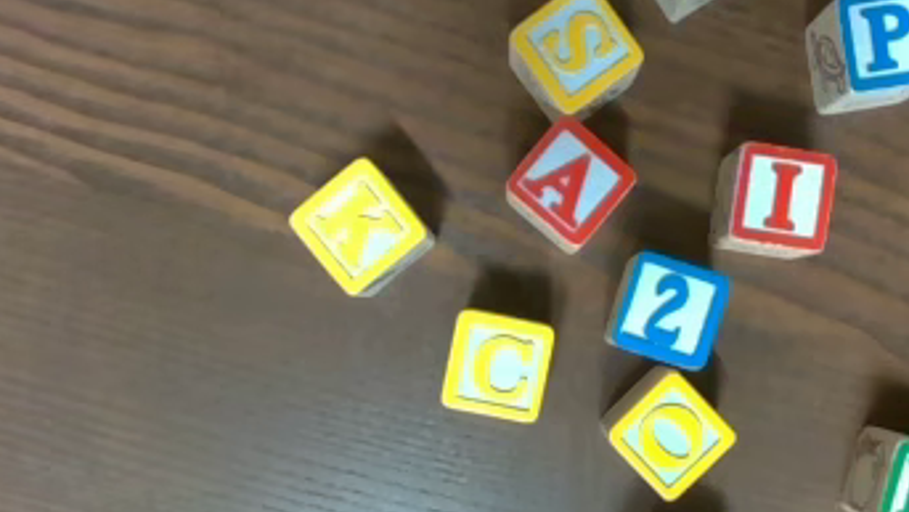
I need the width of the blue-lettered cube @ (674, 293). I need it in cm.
about 3.1 centimeters

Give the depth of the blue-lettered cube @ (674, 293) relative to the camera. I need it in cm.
about 25.9 centimeters

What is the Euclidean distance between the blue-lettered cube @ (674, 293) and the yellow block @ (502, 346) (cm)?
about 5.4 centimeters

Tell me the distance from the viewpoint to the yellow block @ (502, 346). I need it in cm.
about 25.8 centimeters

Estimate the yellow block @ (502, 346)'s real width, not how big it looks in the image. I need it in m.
about 0.029 meters

